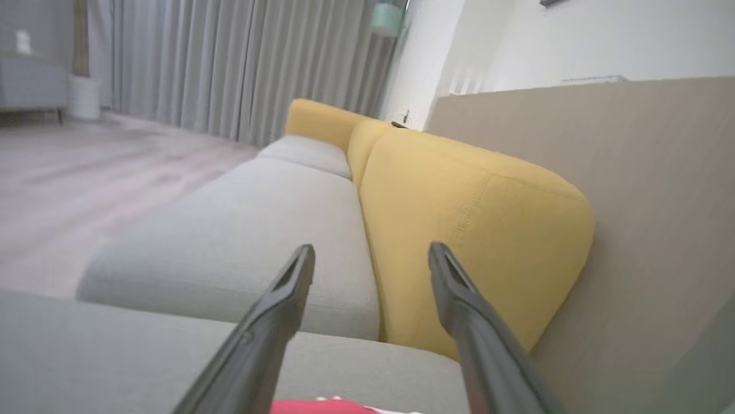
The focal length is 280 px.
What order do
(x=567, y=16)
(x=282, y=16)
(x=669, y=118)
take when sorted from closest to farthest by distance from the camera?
(x=669, y=118) → (x=567, y=16) → (x=282, y=16)

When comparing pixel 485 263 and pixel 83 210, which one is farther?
pixel 83 210

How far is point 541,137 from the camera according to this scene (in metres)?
0.750

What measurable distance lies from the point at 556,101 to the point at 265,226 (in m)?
0.801

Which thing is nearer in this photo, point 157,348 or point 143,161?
point 157,348

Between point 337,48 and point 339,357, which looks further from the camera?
point 337,48

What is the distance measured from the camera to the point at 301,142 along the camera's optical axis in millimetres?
2084

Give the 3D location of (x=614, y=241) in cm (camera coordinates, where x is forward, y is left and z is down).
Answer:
(50.9, -45.4, 2.1)

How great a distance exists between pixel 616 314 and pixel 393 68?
3.223 m

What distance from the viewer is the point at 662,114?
0.467m

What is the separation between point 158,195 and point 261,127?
205.8 cm

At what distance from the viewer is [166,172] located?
1810mm

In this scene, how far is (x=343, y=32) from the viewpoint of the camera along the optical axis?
3023 mm

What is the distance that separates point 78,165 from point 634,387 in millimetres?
2428

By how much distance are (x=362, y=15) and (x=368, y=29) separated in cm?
14.7

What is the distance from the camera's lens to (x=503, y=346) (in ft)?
0.217

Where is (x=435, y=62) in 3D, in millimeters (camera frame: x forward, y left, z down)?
(1680, -401, -998)

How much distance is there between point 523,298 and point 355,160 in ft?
4.785

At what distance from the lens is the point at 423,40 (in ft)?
6.765

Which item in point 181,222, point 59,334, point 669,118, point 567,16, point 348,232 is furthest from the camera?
point 567,16

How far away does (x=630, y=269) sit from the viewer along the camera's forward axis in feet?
1.560

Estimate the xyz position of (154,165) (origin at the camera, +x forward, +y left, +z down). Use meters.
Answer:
(1.868, 1.439, -0.433)

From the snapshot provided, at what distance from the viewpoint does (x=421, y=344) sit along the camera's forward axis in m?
0.555
